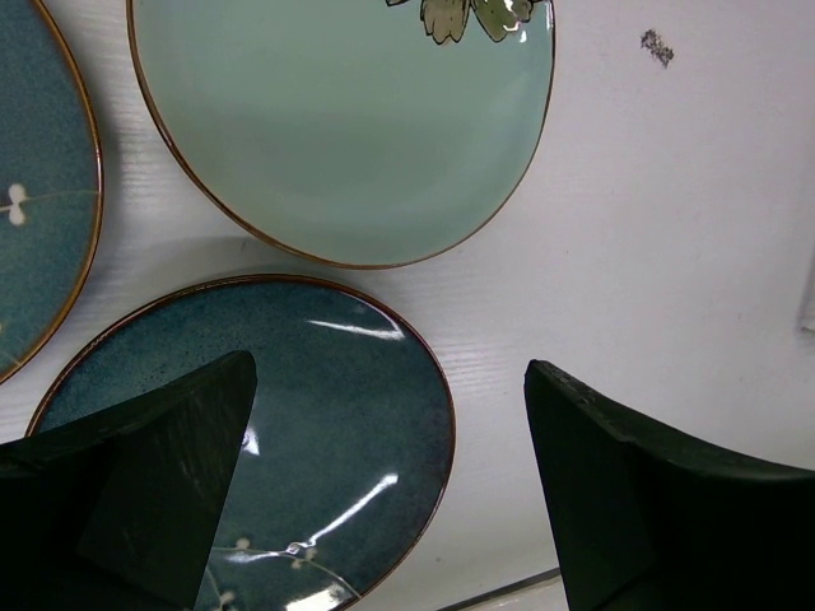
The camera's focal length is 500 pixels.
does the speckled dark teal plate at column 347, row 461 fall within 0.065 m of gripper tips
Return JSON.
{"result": false}

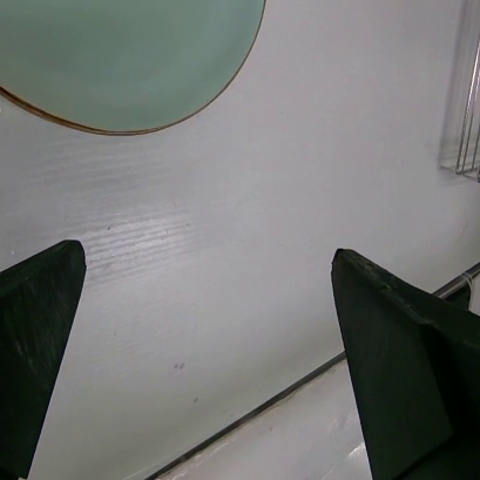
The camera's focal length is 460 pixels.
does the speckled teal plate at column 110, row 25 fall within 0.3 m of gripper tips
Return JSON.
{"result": true}

